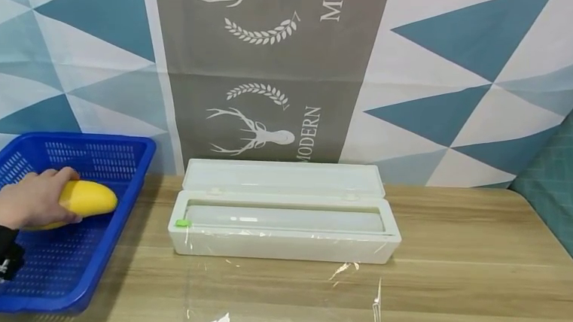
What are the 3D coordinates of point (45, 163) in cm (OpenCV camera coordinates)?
(-47.0, 0.5, 63.8)

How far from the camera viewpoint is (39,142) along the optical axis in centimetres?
61.8

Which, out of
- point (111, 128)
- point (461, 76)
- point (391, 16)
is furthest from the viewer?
point (111, 128)

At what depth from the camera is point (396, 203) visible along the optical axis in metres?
0.710

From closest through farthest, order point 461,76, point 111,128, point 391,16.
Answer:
point 391,16
point 461,76
point 111,128

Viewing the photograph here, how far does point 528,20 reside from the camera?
18.39 inches

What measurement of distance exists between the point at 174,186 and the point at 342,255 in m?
0.351

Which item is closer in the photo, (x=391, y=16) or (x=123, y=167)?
(x=391, y=16)

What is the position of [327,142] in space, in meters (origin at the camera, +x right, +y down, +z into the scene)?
(0.071, -0.038, 0.629)

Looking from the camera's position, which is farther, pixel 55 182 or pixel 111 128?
pixel 111 128

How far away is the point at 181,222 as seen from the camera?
1.651 ft

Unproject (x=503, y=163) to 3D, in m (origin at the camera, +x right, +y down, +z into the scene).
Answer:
(0.388, 0.004, 0.677)

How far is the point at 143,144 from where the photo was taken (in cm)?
60.6

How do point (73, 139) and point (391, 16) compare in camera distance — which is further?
point (73, 139)

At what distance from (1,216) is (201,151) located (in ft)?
1.098

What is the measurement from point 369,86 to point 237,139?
24.1 cm

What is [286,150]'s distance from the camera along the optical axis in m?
0.644

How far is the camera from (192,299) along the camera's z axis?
0.499 metres

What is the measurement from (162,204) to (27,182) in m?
0.227

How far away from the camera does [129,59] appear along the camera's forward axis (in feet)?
1.662

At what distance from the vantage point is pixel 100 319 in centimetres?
46.3

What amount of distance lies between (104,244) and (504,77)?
604 millimetres

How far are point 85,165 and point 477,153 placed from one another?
28.63 inches
